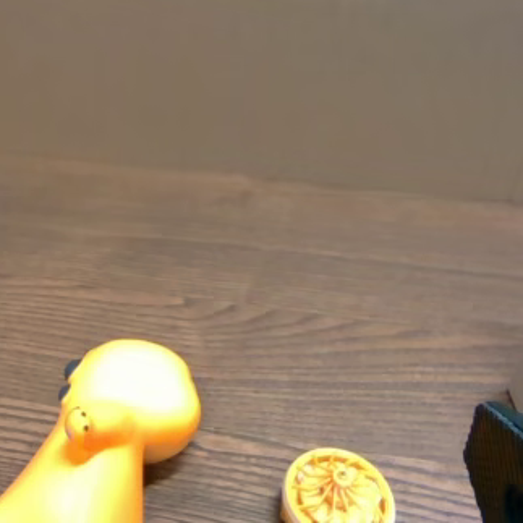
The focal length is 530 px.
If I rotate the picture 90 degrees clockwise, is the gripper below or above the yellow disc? above
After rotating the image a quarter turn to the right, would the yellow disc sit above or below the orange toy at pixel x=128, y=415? below
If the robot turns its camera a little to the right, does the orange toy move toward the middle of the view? no
